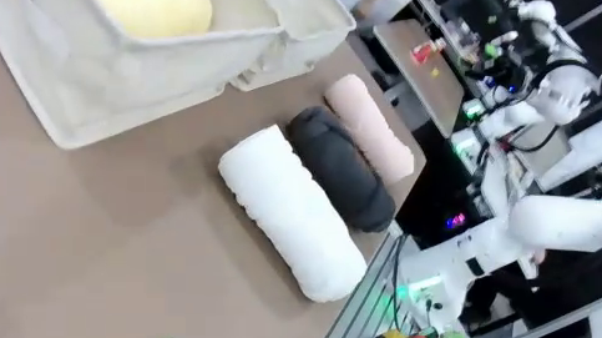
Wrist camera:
To fit around the white towel at (268, 178), the fingers should spread 3.1 inches.
From one end to the other, the white towel at (268, 178) is roughly 8.3 inches.
Measured from the camera, the white towel at (268, 178) is 19.2 inches away.
